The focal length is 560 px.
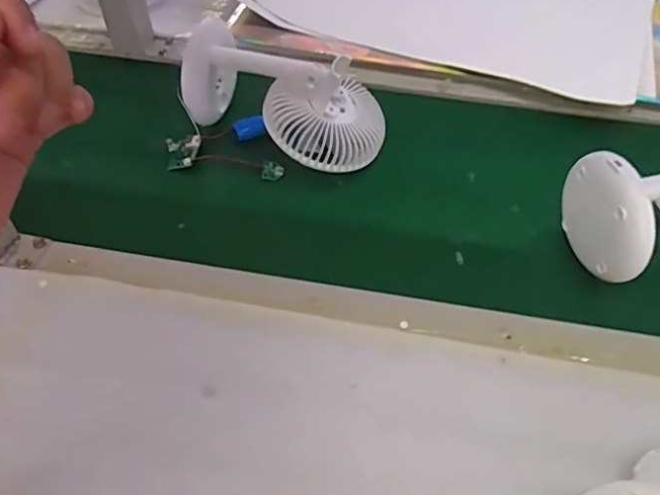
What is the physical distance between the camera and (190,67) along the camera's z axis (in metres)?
0.59

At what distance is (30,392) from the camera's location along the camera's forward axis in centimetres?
42.1

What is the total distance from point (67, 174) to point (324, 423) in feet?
1.35

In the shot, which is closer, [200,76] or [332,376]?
[332,376]

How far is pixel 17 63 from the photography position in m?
0.20

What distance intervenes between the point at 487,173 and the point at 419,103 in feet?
0.45

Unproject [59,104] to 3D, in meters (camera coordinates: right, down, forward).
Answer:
(-0.107, -0.057, 0.224)

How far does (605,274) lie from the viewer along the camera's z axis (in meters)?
0.48

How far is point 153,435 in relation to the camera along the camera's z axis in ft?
1.33

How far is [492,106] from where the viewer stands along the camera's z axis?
2.128 feet

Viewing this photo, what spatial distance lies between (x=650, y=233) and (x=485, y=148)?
0.689ft

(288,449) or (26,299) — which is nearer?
(288,449)

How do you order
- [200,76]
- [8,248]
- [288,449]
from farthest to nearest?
1. [200,76]
2. [8,248]
3. [288,449]

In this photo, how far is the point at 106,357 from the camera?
1.461ft

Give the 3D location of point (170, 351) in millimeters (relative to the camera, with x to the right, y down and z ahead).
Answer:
(-126, 82, 451)

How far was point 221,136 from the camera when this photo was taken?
0.63 m

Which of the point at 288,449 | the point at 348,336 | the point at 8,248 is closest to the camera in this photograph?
the point at 288,449

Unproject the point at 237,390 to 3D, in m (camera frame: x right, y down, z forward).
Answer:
(-0.069, 0.108, 0.428)

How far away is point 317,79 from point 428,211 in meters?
0.18

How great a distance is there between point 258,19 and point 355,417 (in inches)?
23.33

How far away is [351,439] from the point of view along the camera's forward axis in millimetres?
400

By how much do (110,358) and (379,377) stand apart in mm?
210

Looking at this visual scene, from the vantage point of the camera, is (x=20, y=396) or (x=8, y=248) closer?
(x=20, y=396)
